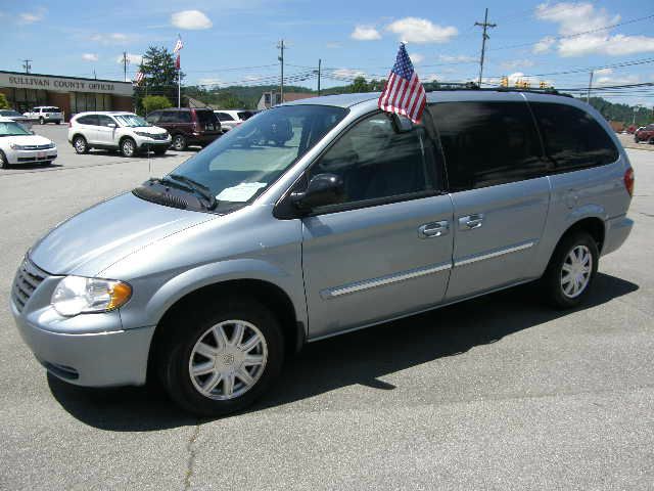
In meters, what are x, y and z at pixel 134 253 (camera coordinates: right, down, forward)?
(-1.01, 0.04, 3.00)

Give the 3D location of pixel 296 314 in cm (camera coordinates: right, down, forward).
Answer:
(-18, 41, 343)

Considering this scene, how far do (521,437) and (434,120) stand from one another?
2.16m

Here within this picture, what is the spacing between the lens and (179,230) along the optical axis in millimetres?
3131

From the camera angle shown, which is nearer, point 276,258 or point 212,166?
point 276,258

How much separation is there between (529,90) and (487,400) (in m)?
2.75

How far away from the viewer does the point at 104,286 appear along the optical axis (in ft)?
9.56

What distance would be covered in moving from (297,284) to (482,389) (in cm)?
137

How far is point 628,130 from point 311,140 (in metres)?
81.9

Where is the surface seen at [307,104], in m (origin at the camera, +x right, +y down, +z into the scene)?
(-0.15, -1.03, 4.20)

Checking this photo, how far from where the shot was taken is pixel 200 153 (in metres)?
4.43

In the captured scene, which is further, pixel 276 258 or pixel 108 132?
pixel 108 132

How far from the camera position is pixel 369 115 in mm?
3762

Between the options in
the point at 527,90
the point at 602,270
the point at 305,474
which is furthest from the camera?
the point at 602,270

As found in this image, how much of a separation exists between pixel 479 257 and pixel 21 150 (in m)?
16.8

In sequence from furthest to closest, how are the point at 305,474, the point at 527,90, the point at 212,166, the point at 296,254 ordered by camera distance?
the point at 527,90, the point at 212,166, the point at 296,254, the point at 305,474

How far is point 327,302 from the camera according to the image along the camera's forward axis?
11.6 feet

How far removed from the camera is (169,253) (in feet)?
9.86

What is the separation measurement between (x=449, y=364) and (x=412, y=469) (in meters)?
1.28

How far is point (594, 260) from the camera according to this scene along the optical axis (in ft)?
16.6

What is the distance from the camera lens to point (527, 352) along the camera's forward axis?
418 cm

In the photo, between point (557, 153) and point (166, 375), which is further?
point (557, 153)

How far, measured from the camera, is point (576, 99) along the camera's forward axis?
5.13 meters
